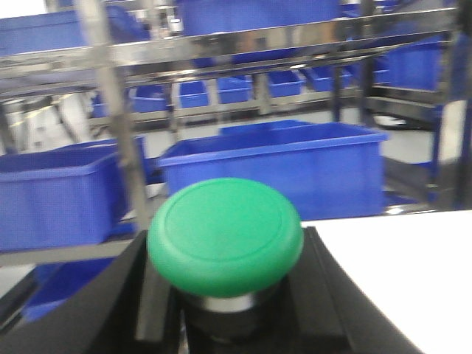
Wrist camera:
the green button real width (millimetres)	36
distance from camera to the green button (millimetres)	81
